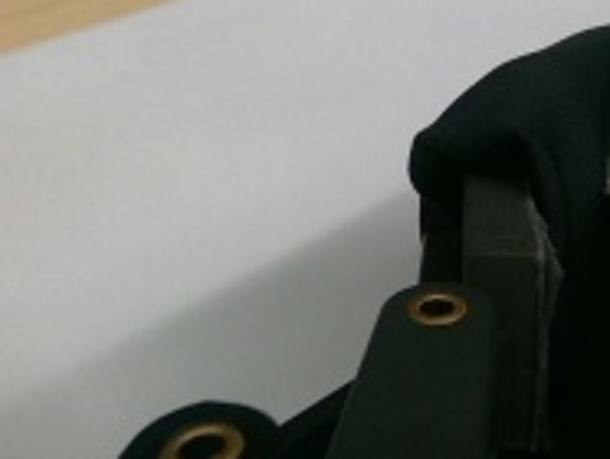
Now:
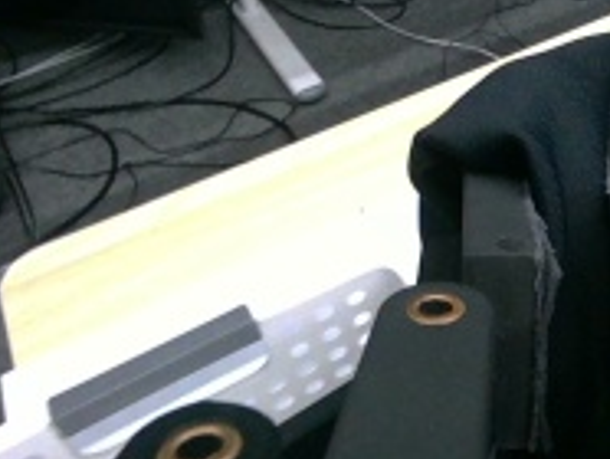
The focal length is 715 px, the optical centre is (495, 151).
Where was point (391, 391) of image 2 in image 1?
on the gripper
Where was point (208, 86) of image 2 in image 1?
out of view
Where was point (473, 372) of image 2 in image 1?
on the gripper
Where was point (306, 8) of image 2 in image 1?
out of view
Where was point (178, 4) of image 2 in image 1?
out of view
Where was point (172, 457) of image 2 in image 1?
on the gripper
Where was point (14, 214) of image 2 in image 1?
out of view
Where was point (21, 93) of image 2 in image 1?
out of view
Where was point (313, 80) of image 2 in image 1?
out of view
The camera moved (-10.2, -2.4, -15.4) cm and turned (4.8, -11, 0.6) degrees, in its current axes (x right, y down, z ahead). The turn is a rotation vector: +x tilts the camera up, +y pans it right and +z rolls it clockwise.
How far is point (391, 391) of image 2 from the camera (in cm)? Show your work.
Match in image 1: it moves with the camera, so can't triangulate
Estimated depth ~ 5.9 cm
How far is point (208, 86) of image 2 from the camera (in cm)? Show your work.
Match in image 1: out of view, so can't triangulate
Estimated depth ~ 153.1 cm
